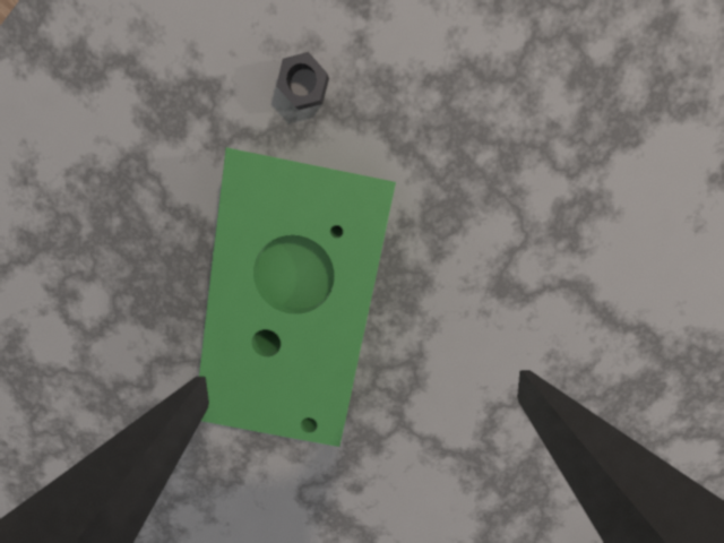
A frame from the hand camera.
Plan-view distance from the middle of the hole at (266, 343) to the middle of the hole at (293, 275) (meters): 0.044
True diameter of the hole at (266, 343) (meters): 0.017
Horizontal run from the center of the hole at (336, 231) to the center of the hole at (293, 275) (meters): 0.035
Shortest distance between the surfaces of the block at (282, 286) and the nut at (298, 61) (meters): 0.029
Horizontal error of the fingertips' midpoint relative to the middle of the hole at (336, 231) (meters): 0.038
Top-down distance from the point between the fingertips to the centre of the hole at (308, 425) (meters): 0.091
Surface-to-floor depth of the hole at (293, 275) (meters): 0.010
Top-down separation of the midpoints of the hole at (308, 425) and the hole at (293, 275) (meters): 0.094
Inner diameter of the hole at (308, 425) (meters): 0.011
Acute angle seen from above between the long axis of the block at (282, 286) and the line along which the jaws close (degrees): 78
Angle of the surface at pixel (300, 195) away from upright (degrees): 90
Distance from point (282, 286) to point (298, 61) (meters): 0.126
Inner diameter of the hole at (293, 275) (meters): 0.046
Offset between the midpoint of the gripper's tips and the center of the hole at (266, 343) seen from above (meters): 0.066
